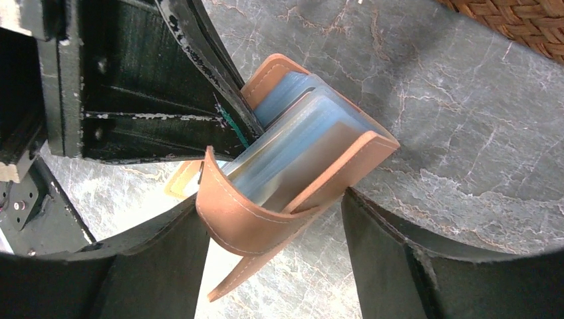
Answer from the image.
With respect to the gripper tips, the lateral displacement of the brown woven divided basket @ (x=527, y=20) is one hundred one millimetres right.
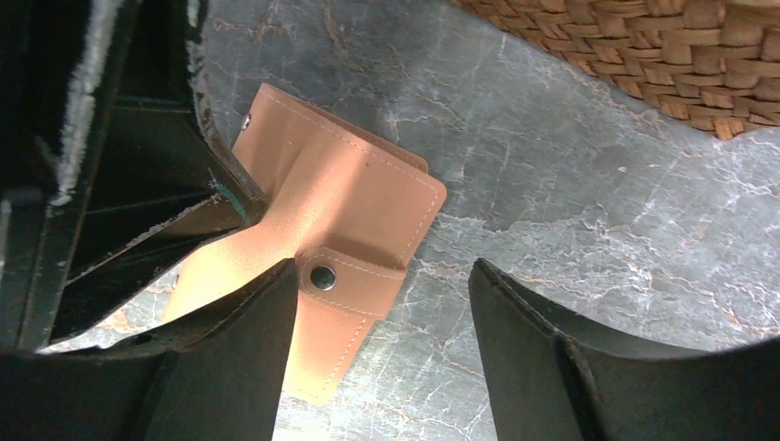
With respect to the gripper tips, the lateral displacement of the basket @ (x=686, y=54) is eighty-three millimetres right.
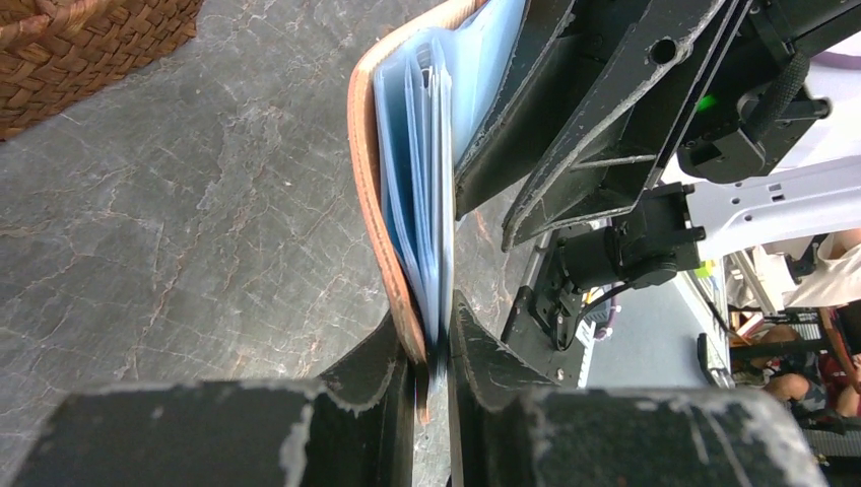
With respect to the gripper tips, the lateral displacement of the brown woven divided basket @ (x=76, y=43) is one hundred forty-two millimetres left.
